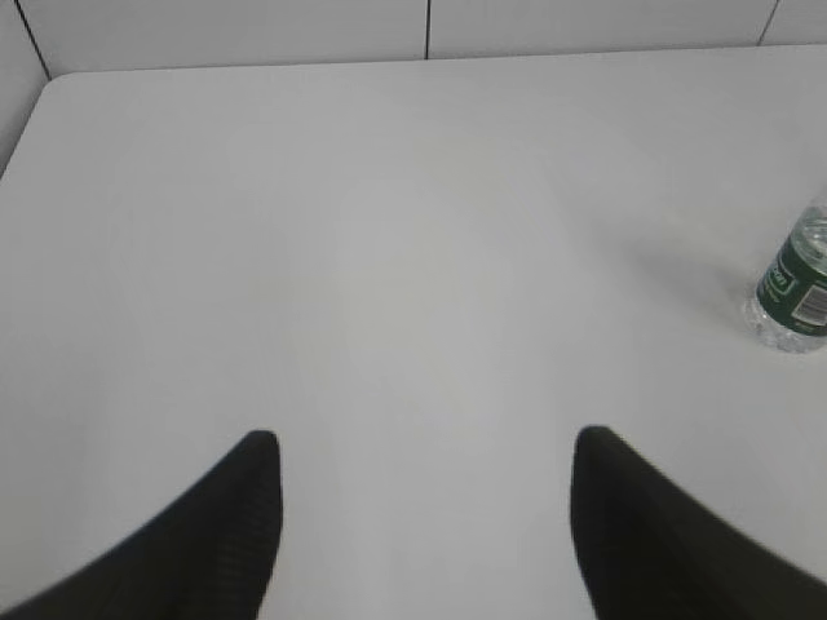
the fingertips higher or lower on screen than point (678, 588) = higher
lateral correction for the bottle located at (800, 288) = right
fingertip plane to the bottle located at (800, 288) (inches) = 11.5
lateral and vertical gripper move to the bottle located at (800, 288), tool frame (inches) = 9.7 right; 2.9 down
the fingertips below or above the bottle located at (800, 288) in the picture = below
